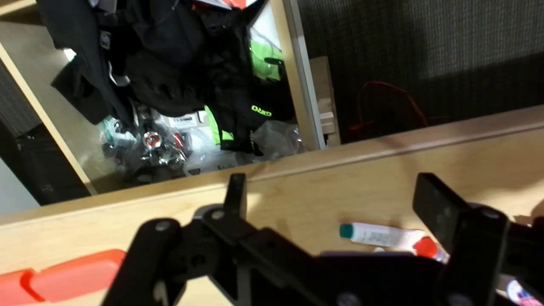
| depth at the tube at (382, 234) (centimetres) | 26 |
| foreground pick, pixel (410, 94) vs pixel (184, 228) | pixel (184, 228) |
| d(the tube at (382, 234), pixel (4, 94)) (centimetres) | 140 |
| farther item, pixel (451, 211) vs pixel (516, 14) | pixel (516, 14) |
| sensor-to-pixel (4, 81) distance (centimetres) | 110 |
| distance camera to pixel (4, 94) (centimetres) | 113 |
